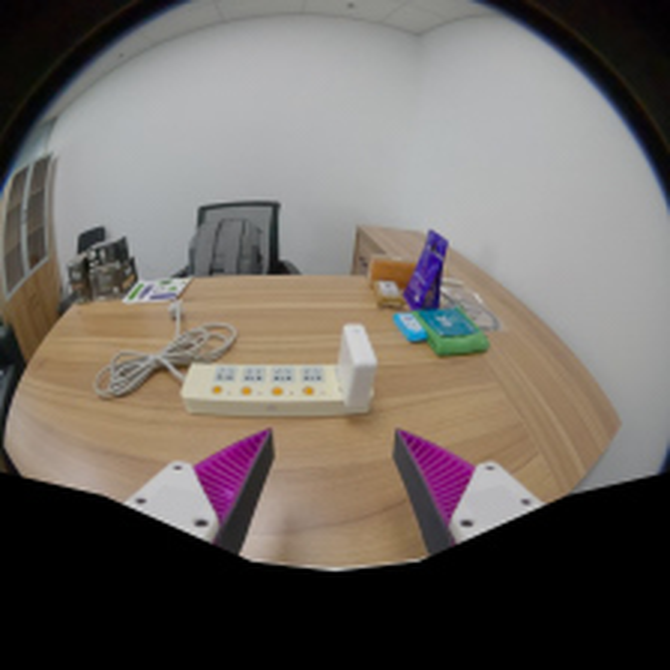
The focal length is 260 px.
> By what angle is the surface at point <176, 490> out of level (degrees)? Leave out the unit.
34
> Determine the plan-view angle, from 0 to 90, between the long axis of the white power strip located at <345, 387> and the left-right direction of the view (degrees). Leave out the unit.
4
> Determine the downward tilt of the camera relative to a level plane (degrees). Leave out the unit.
35
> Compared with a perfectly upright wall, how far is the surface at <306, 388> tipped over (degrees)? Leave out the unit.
88
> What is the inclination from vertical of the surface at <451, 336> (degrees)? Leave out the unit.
84
